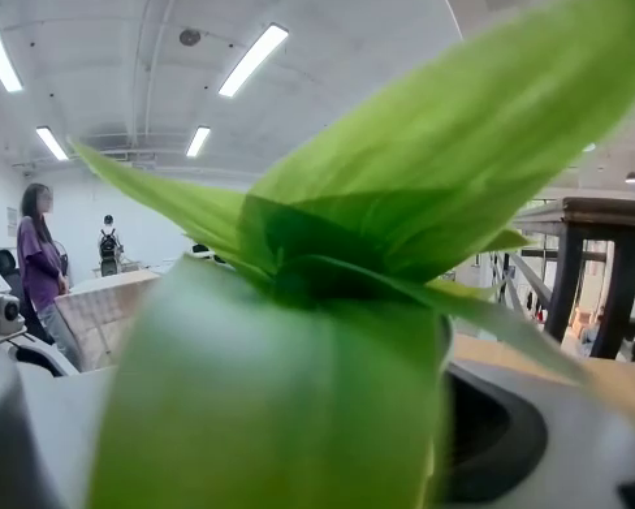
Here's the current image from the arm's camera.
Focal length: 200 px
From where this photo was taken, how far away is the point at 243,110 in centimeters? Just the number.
341
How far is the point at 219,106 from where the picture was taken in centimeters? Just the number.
310
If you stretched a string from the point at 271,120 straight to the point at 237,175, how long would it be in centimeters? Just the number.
174
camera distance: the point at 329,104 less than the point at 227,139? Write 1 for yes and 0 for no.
1
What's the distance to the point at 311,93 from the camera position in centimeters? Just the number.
321
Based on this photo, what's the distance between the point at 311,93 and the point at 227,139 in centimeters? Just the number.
254
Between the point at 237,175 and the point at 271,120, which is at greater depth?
point at 237,175
